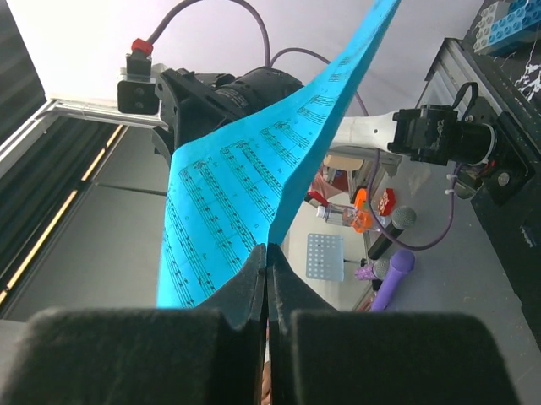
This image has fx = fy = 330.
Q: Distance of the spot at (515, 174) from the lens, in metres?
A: The depth is 0.442 metres.
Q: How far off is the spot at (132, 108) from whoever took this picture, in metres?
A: Roughly 0.348 metres.
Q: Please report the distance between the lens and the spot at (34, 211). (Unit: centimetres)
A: 272.8 centimetres or so.
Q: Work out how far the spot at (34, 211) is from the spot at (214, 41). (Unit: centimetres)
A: roughly 274.5 centimetres
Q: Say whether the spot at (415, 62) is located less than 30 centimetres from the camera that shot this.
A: no
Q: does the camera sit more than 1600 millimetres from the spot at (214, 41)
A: no
